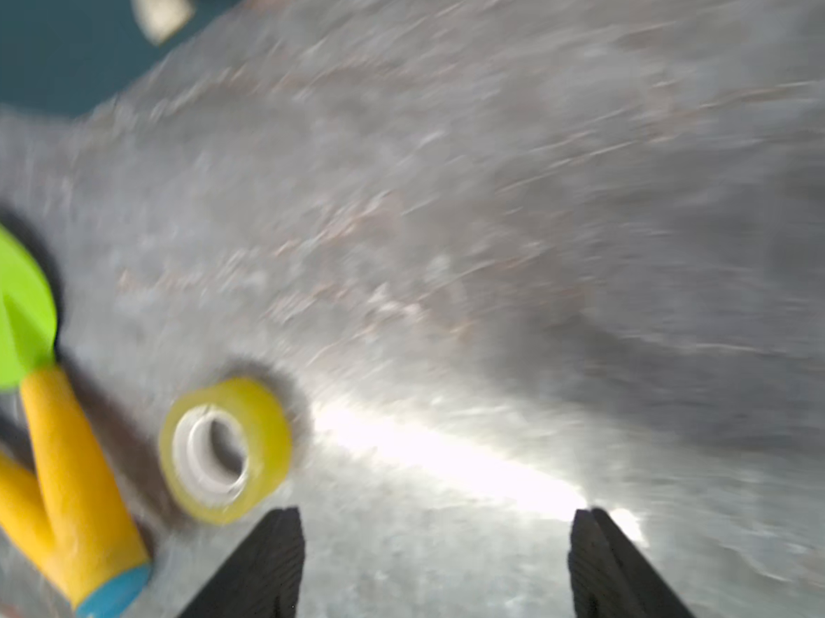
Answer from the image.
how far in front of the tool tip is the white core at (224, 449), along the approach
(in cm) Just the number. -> 8.3
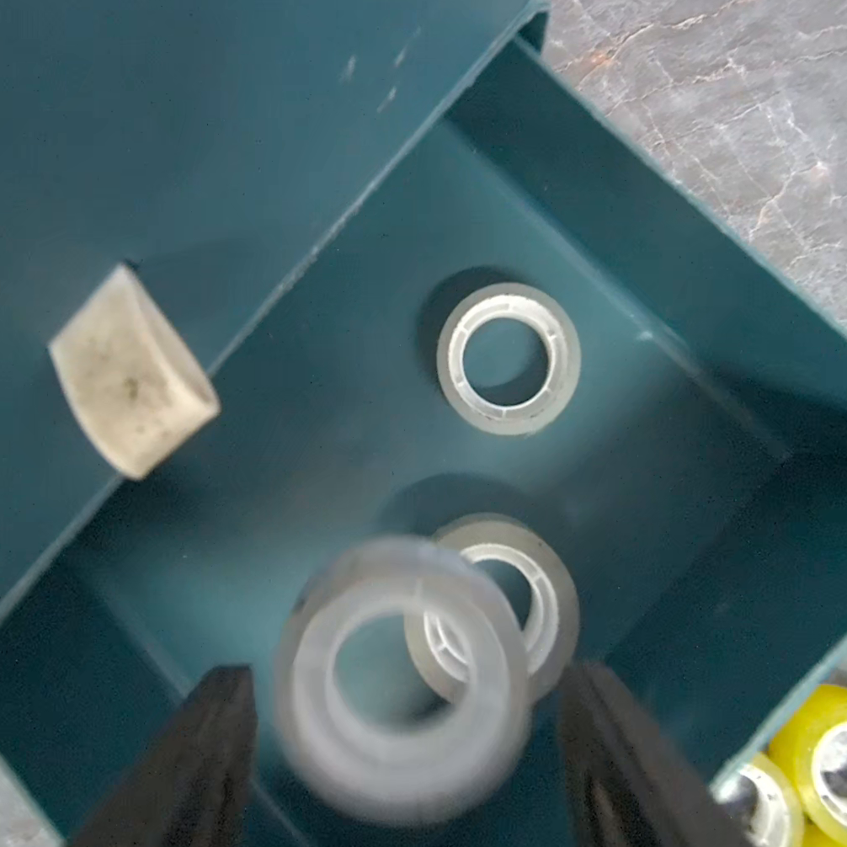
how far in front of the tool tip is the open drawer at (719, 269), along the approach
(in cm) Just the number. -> 6.3
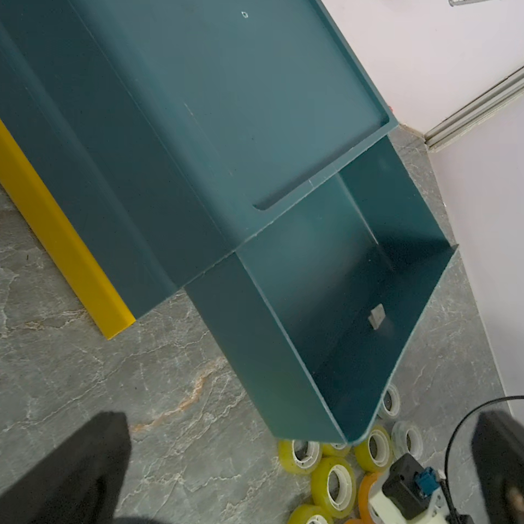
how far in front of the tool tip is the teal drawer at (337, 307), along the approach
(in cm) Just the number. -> 15.7
